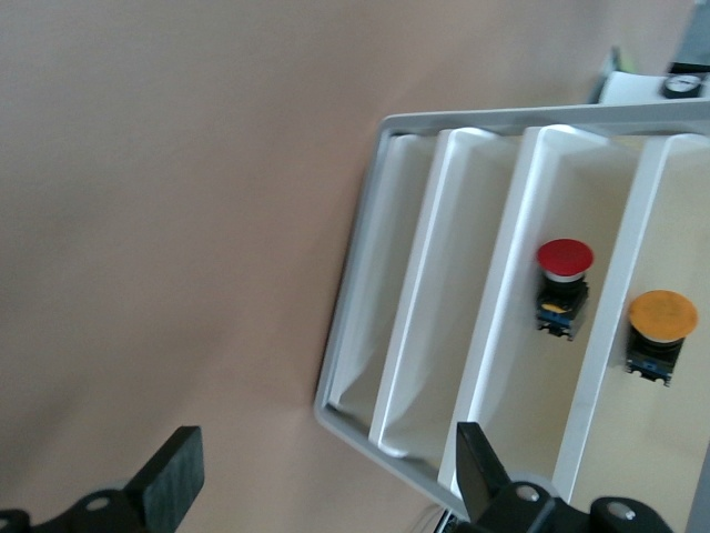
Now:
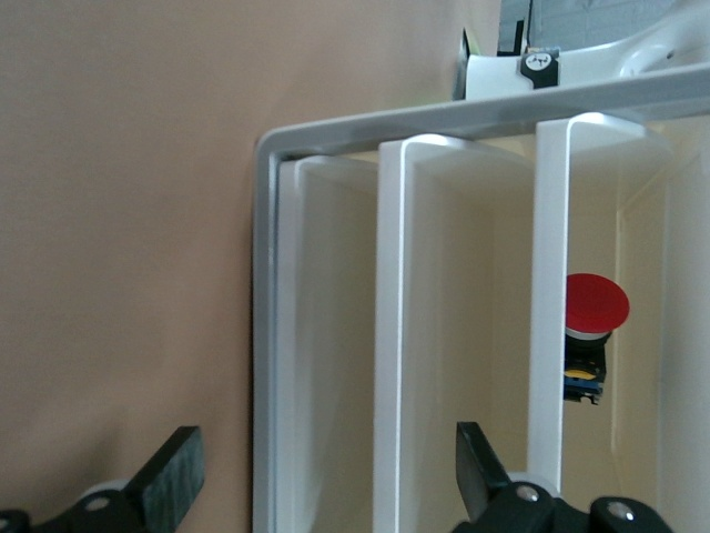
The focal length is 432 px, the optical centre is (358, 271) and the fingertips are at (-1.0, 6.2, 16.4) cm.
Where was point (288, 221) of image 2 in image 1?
[387, 173]
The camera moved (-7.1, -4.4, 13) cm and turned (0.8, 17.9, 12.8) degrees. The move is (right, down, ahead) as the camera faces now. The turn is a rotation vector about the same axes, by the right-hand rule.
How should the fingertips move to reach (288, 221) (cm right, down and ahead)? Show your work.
Match in image 1: (387, 173)
Lens distortion: small
With the camera's turn undone = (387, 173) rotated by (-0.8, -17.9, -12.8) degrees = (228, 187)
Parallax in x = 228 - 288 = -60 px
Pixels from centre = 228 - 358 = -130 px
Depth = (focal length × move right - pixels from centre × move ahead) / parallax = (432 × (-7.1) - (-130) × 13) / (-60) = (-3067.2 - (-1690)) / (-60) = -1377.2 / (-60) = 23.0 cm
Right of the camera = (x - centre x) × depth / focal length = (288 - 358) × 23.0 / 432 = -3.7 cm
Down from the camera = (y - centre y) × depth / focal length = (221 - 271) × 23.0 / 432 = -2.7 cm
Offset = (right, down, depth) - fingertips = (-3.7, -2.7, 23.0) - (-1.0, 6.2, 16.4) = (-2.7, -8.9, 6.6) cm
Is that point where the fingertips would close? no
